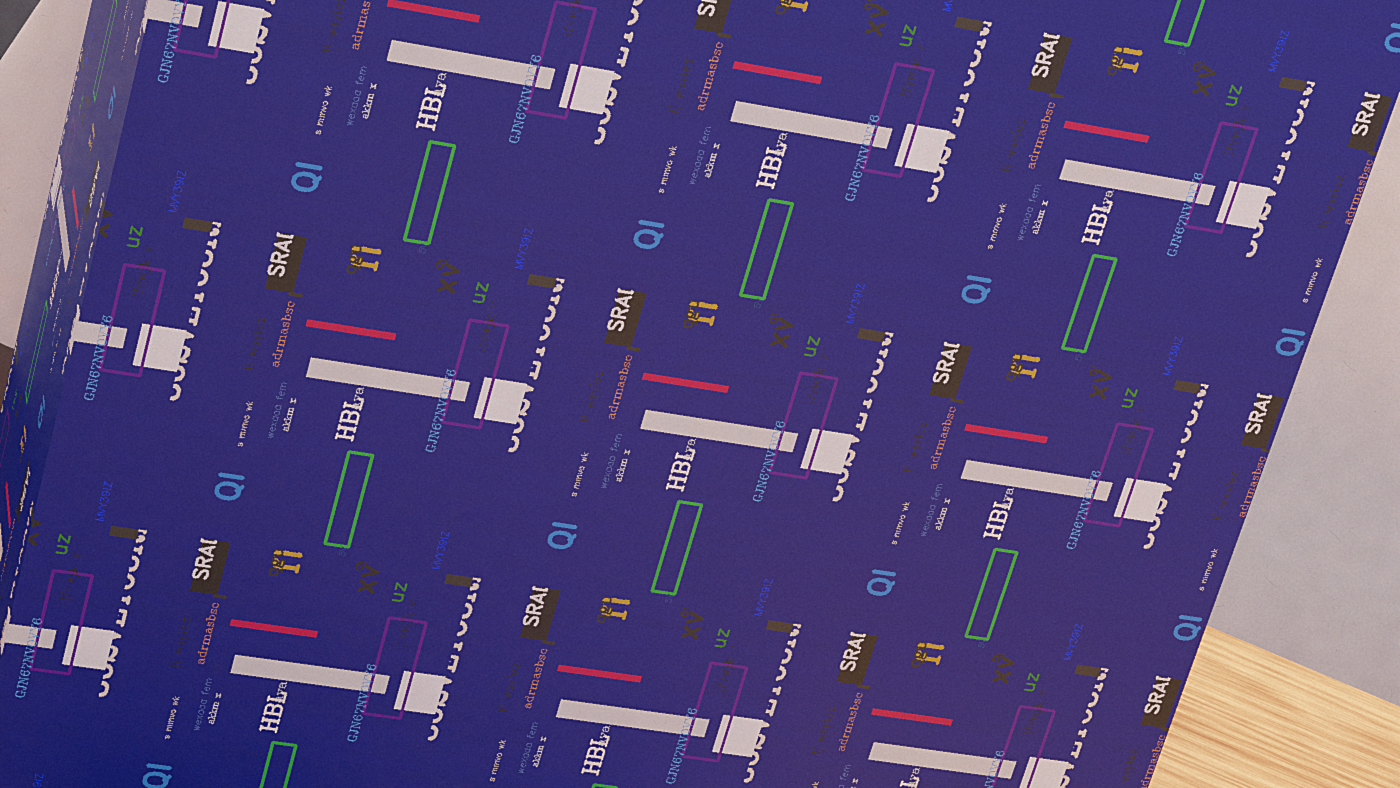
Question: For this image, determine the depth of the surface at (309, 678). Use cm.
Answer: 73.4 cm.

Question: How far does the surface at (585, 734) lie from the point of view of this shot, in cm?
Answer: 74.9 cm.

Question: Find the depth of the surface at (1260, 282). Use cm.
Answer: 73.1 cm.

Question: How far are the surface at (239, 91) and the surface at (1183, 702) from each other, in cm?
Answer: 40.5 cm.

